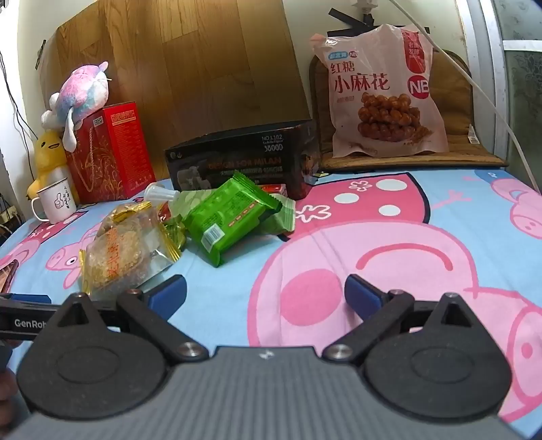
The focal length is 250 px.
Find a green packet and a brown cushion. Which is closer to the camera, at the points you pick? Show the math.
Green packet: pixel (230, 216), depth ≈ 22.1 cm
Brown cushion: pixel (454, 101), depth ≈ 38.1 cm
Compare the depths: 22.1 < 38.1
Closer to the camera: green packet
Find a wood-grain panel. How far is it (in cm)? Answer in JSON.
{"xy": [190, 68], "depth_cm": 43.9}
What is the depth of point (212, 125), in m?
0.504
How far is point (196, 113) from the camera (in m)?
0.493
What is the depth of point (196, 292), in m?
0.183
